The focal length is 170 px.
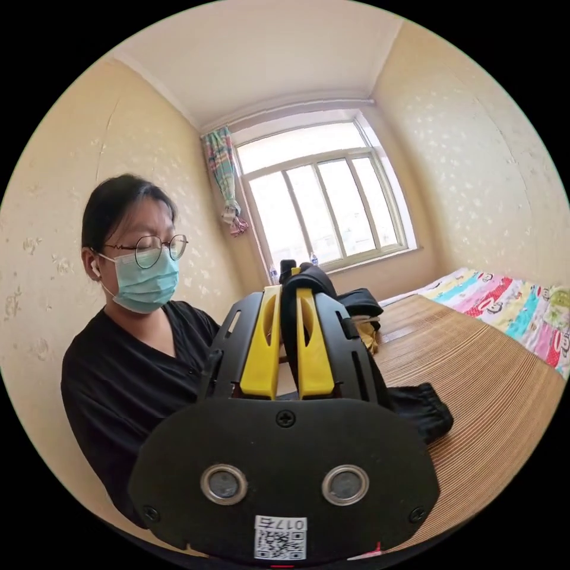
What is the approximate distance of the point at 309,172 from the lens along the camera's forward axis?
1780mm

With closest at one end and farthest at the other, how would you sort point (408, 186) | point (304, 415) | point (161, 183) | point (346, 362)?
point (304, 415) < point (346, 362) < point (161, 183) < point (408, 186)

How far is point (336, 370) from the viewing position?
0.209ft

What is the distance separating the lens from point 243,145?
1.755 metres

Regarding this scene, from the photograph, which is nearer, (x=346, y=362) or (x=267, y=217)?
(x=346, y=362)

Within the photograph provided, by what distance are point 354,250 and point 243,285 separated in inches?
55.50

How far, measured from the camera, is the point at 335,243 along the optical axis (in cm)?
192.1

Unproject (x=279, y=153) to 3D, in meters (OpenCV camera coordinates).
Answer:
(-0.068, -1.785, 1.749)

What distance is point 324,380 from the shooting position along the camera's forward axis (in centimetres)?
6.1

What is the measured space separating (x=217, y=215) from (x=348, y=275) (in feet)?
5.262

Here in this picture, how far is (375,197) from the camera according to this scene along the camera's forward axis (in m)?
1.779

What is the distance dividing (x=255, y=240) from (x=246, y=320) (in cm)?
185.6

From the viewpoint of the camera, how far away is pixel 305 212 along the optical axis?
1.886 m

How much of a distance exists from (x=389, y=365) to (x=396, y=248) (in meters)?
1.699

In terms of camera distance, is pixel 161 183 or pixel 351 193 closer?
pixel 161 183

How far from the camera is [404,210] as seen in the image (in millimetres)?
1586

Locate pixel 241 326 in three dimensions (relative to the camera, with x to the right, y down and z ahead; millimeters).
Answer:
(-22, 19, 85)

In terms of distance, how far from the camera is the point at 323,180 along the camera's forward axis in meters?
1.786

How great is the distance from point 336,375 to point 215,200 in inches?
80.57

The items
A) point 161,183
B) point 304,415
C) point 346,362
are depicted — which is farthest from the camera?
point 161,183

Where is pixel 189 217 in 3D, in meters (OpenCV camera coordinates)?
(-0.769, -0.592, 1.148)

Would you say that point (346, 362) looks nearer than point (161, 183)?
Yes

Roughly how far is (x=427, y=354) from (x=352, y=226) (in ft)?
5.523
